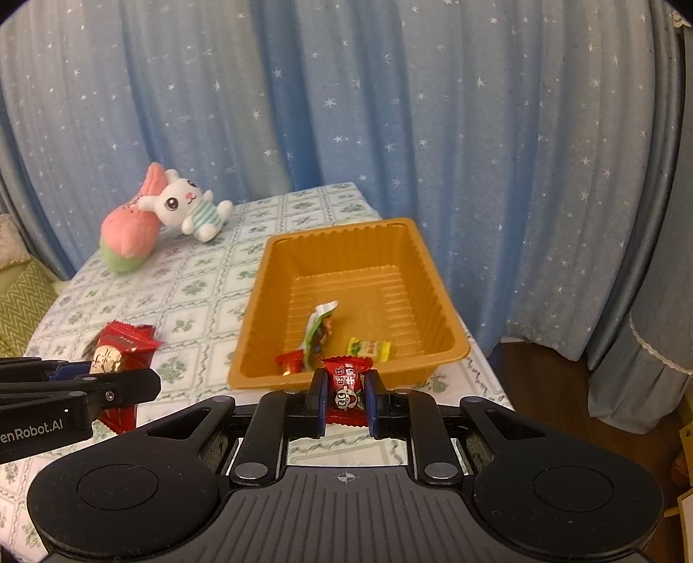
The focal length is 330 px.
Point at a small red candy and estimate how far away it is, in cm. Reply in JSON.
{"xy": [347, 381], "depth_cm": 12.6}
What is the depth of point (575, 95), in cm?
60.6
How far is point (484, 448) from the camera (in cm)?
6.5
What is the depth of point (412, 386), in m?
0.31
